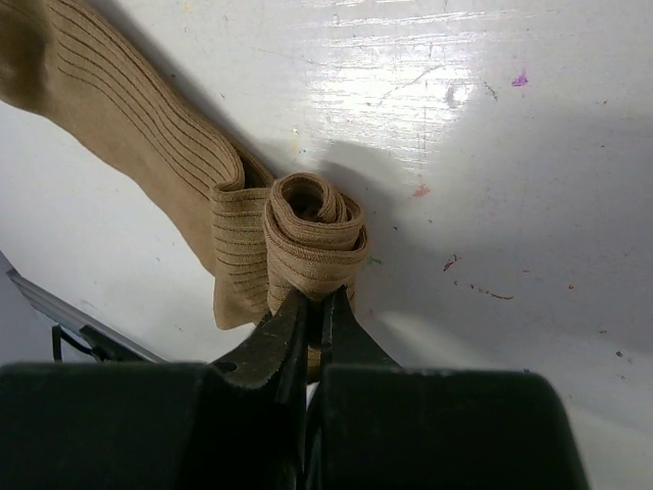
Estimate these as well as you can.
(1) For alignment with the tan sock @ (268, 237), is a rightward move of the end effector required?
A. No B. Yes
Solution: A
